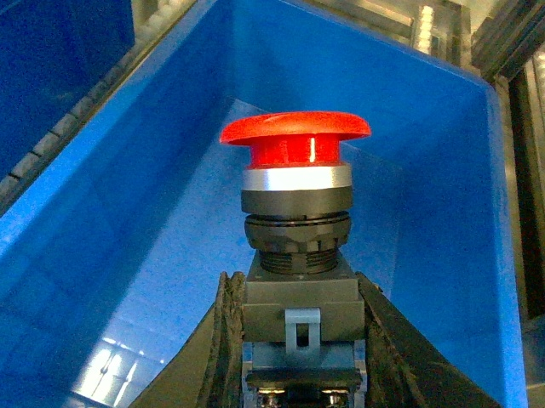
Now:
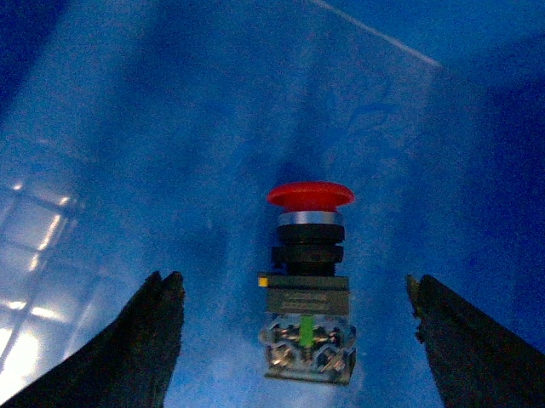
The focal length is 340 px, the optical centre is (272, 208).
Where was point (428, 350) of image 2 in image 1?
on the gripper
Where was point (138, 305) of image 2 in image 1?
on the gripper
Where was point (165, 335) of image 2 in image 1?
on the gripper
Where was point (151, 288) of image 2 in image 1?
on the gripper
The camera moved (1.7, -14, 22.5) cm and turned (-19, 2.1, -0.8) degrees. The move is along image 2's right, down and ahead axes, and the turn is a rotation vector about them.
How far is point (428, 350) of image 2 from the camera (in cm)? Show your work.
Match in image 1: it moves with the camera, so can't triangulate
Estimated depth ≈ 9.3 cm
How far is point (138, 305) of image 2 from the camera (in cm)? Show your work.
Match in image 1: it moves with the camera, so can't triangulate
Estimated depth ≈ 8.3 cm
